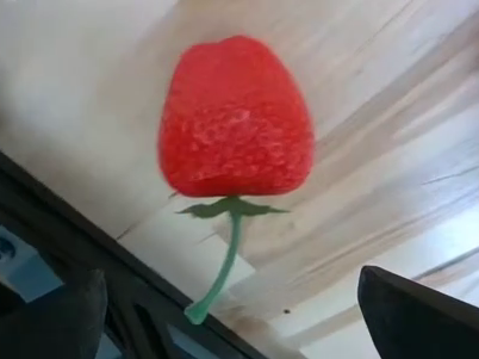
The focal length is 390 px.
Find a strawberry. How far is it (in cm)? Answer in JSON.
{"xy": [235, 117], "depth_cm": 8.4}
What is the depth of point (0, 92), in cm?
11.4
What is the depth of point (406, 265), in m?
0.153
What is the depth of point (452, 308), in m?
0.077
